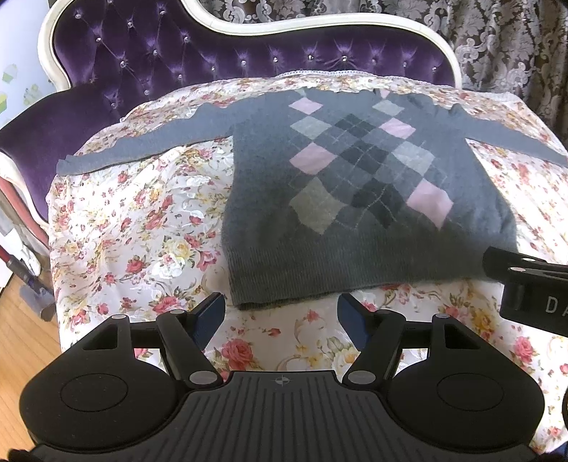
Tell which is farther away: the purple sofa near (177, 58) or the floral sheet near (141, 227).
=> the purple sofa
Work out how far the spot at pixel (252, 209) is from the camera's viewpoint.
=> 0.283m
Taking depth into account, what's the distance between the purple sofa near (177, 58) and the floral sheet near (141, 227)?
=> 0.568m
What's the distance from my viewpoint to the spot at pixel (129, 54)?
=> 0.524m
